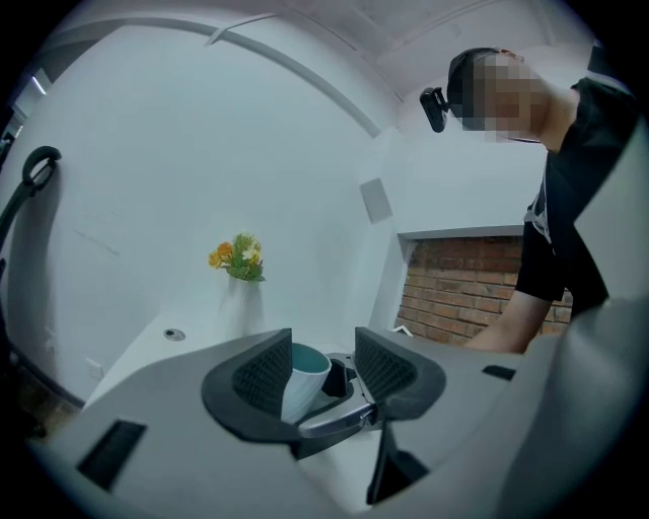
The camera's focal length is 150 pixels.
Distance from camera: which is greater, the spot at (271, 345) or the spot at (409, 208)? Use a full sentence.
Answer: Between the spot at (271, 345) and the spot at (409, 208), the one lying at greater depth is the spot at (409, 208).
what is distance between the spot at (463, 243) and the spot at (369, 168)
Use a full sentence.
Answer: The distance of the spot at (463, 243) from the spot at (369, 168) is about 62.0 centimeters.
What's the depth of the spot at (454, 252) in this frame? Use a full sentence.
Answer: The camera sees the spot at (454, 252) at a depth of 59.7 centimeters.
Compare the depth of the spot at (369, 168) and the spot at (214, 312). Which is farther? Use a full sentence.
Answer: Between the spot at (369, 168) and the spot at (214, 312), the more distant from the lens is the spot at (369, 168).
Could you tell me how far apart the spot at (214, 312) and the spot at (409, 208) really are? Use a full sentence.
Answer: The distance of the spot at (214, 312) from the spot at (409, 208) is about 98.9 centimeters.
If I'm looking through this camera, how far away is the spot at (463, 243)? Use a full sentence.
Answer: The distance from the camera to the spot at (463, 243) is 56.9 centimeters.
